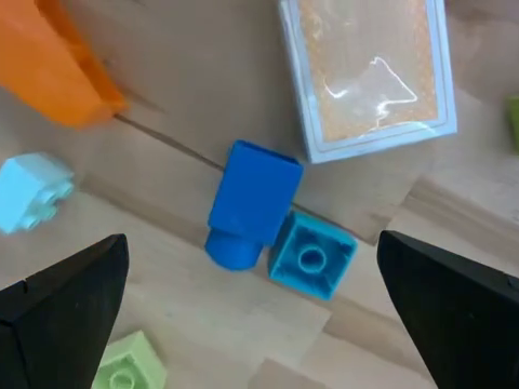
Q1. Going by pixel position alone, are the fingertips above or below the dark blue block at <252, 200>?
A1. Below

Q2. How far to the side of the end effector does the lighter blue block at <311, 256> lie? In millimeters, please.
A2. right: 30

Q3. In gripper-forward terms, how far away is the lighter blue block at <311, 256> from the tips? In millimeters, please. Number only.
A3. 53

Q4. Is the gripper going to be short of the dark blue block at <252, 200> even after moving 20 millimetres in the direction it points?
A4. Yes

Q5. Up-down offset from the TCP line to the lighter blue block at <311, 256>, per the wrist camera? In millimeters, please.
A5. down: 34

